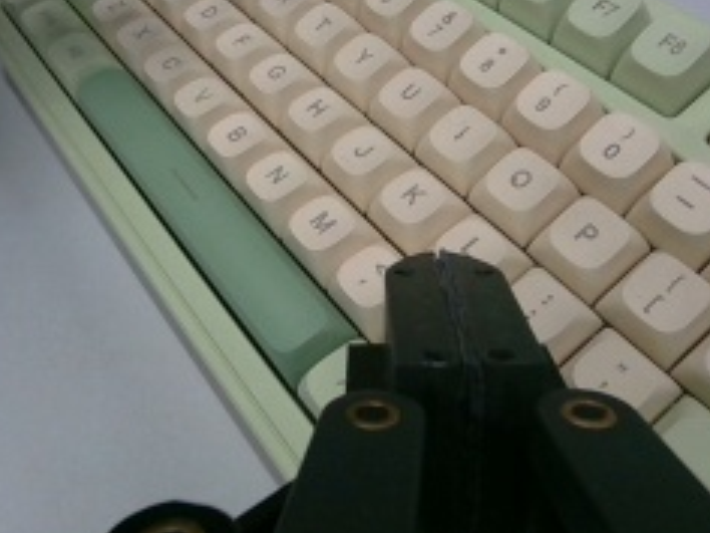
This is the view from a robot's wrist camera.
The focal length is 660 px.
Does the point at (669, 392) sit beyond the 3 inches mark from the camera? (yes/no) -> Yes
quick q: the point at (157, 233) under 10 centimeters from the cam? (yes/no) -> No
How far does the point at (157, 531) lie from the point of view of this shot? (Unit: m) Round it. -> About 0.05 meters
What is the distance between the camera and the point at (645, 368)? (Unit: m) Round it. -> About 0.12 meters
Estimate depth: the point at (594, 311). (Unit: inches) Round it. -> About 5 inches
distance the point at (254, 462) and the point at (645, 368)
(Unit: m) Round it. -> About 0.09 meters
